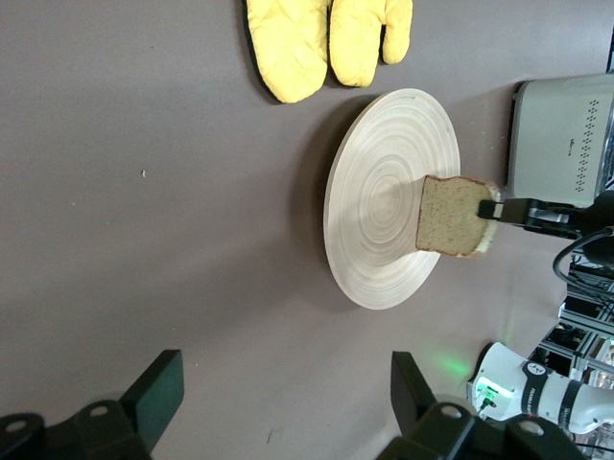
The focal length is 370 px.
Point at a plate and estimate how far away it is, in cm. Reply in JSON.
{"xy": [401, 139], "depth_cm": 50.8}
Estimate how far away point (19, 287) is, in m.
0.28
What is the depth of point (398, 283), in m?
0.56
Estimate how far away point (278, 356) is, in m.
0.47
